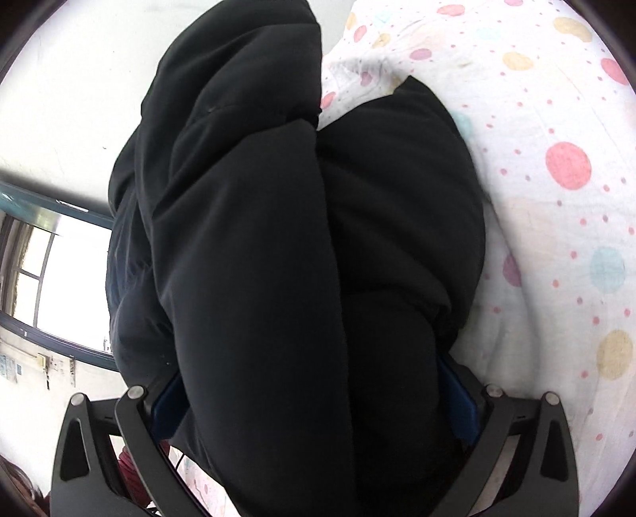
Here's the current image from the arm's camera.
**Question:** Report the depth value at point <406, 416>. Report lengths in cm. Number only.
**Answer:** 6.9

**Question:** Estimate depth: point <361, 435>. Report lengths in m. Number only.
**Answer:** 0.067

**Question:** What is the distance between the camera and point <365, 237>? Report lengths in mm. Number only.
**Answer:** 81

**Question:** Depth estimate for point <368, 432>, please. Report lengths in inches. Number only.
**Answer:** 2.7

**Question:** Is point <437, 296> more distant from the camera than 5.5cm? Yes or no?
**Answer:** Yes

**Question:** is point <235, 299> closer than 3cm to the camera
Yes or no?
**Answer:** No

